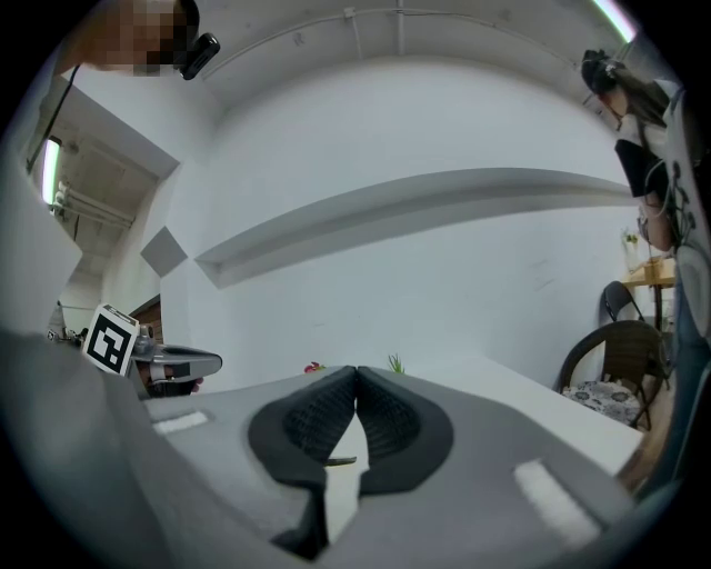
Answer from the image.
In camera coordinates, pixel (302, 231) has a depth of 0.75 metres.
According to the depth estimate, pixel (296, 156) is 0.63 metres from the camera.
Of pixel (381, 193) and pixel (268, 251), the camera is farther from pixel (268, 251).
